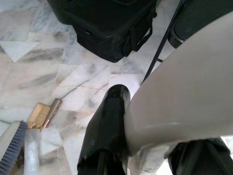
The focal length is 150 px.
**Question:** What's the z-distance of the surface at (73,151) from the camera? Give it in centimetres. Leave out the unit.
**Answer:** 70.9

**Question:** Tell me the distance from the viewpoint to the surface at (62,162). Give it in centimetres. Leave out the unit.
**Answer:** 68.9

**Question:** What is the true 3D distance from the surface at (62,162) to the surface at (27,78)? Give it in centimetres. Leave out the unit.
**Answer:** 53.1

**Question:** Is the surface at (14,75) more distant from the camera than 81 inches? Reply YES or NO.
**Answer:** NO

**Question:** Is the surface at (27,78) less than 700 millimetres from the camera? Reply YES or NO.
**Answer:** NO

